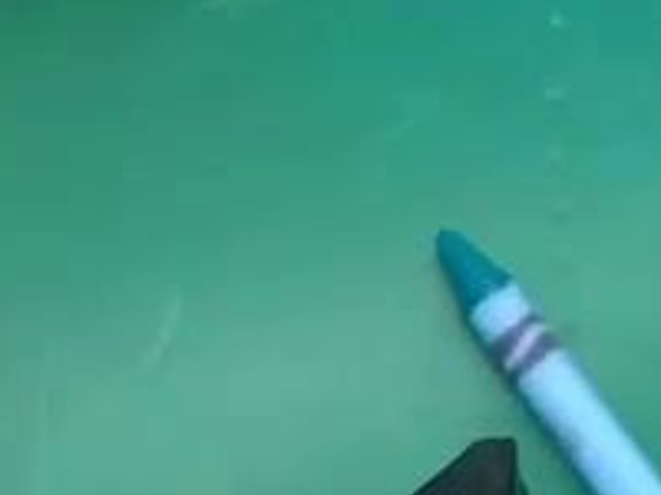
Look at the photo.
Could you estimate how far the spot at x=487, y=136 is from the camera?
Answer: ~163 millimetres
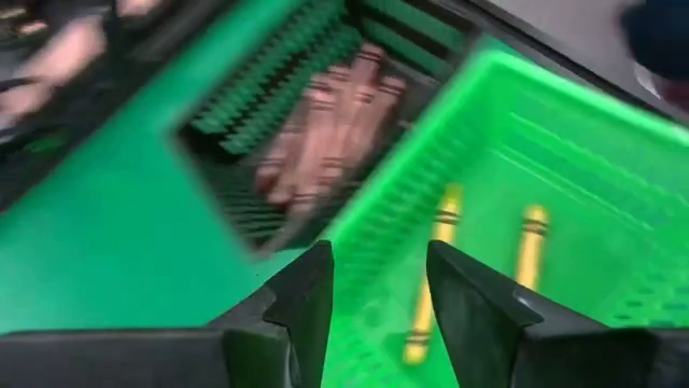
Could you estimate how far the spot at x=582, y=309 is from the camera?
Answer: ~157 millimetres
